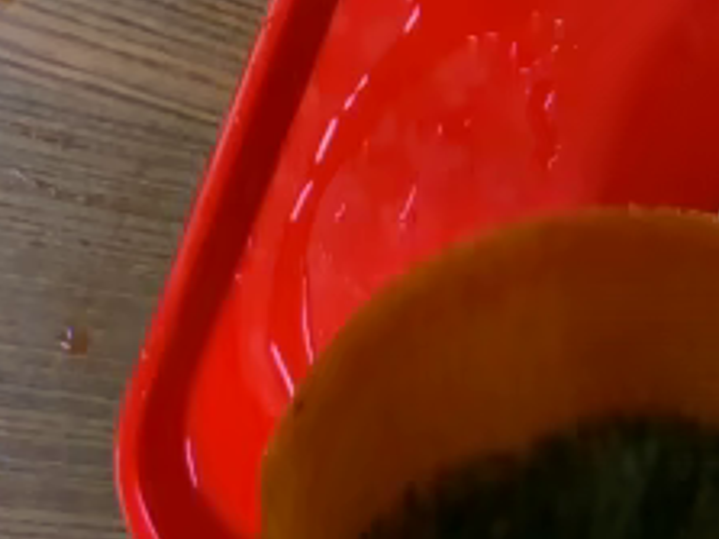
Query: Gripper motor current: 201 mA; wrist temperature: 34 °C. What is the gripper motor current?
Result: 201 mA
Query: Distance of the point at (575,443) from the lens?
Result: ~0.073 m
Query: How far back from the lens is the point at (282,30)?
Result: ~0.227 m
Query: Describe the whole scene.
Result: A shiny red tray-like object with a raised rim rests on a surface with a wood-grain look. A round orange-brown object with something dark in it fills the lower right, and the view is rather blurry. Small wet-looking spots and bright reflections show on the red surface.
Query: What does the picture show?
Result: It shows a blurry close-up of a red tray-like object on a wood-grain surface, with a round orange-brown object partly in view.
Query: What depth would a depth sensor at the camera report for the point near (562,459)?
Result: ~0.073 m
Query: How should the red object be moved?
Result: Keep it level and hold it firmly by its raised rim, as it looks wet and may be slippery.
